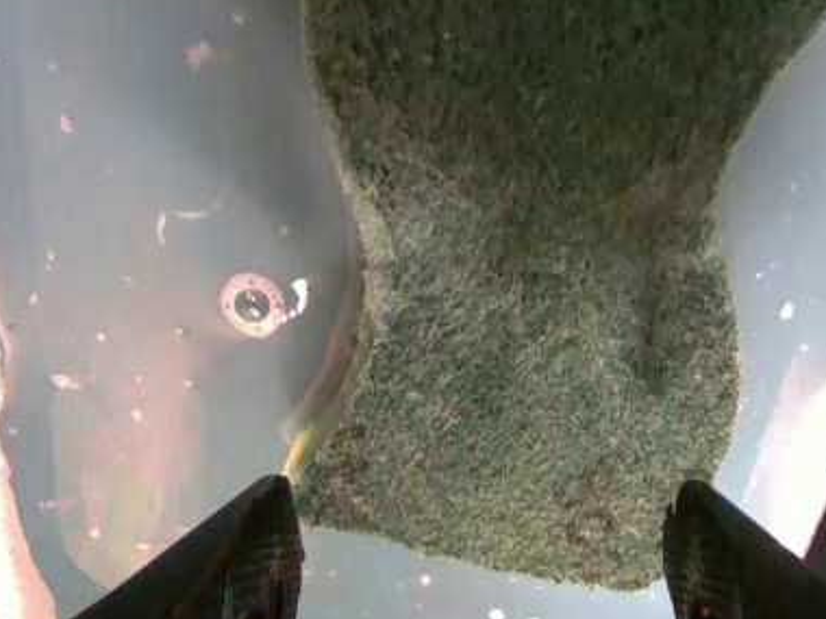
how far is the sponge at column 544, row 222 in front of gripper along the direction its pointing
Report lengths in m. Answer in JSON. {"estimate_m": 0.025}
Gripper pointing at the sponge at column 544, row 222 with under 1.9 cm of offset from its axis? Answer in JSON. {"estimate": false}
